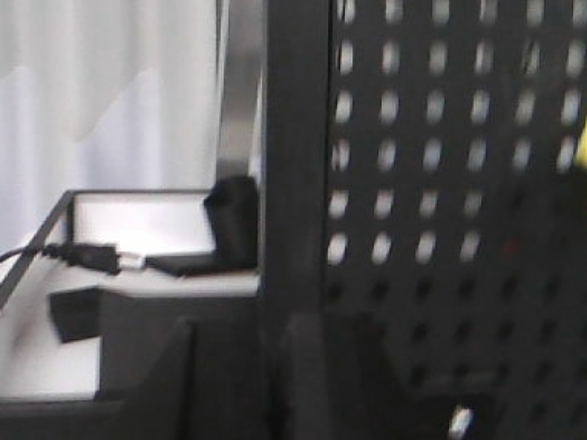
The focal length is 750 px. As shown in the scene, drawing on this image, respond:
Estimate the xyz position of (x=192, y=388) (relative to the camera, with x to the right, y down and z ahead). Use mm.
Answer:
(-12, 21, 94)

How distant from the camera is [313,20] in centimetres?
24.1

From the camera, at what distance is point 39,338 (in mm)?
482

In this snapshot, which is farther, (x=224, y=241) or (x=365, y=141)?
(x=224, y=241)

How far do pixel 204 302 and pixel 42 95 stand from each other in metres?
0.693

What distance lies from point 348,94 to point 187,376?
0.552ft

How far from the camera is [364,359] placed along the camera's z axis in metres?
0.101

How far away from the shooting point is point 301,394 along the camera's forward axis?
91mm

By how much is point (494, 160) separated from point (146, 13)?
0.747 meters

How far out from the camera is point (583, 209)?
269mm

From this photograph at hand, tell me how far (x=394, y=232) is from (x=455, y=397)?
0.066 m

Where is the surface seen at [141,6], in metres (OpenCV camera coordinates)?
(-0.188, -0.263, 0.922)

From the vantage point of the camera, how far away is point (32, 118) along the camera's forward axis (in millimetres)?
950

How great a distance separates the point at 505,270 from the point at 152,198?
46.1cm

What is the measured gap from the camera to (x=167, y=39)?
93.6cm

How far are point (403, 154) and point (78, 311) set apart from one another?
300mm

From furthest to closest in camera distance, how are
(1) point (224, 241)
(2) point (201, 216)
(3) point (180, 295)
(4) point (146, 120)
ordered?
(4) point (146, 120) → (2) point (201, 216) → (1) point (224, 241) → (3) point (180, 295)

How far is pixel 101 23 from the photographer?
0.924 m

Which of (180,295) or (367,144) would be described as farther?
(180,295)

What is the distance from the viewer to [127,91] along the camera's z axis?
37.43 inches

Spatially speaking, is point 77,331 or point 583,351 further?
point 77,331

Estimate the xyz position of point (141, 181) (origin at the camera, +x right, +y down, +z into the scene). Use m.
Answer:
(-0.199, -0.050, 0.986)

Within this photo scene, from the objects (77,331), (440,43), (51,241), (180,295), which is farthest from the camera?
(51,241)
